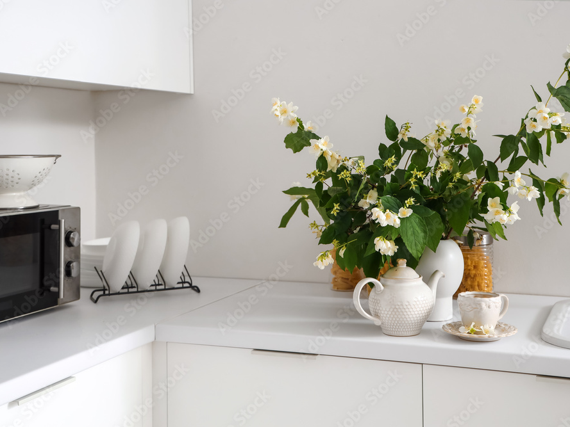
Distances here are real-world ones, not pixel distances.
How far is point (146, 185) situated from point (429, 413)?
117 cm

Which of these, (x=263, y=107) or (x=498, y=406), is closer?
(x=498, y=406)

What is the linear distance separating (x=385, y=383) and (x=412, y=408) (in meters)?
0.07

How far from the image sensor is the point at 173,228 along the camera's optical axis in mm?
1519

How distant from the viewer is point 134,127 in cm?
186

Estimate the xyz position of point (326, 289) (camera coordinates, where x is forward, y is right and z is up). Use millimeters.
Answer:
(1586, 114, -210)

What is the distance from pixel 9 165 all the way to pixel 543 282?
1.31m

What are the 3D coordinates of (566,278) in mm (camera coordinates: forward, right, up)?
(1450, 717, -165)

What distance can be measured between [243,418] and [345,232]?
44cm

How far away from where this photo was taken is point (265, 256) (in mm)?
1728

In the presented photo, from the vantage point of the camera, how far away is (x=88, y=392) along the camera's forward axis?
1053mm

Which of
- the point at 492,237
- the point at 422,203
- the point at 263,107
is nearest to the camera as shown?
the point at 422,203

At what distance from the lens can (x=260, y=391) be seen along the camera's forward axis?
1162 millimetres

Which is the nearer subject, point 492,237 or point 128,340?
point 128,340

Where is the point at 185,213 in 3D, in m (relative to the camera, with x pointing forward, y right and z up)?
(1.82, -0.32, 0.00)

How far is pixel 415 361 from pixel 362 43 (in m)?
0.92

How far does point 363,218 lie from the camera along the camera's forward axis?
1.21m

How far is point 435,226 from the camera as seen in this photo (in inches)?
44.3

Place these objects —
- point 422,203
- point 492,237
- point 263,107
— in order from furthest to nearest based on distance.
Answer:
point 263,107 → point 492,237 → point 422,203

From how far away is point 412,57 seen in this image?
154cm

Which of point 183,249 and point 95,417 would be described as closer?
point 95,417

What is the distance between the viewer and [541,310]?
132 cm

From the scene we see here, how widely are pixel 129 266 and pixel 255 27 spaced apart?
796 mm
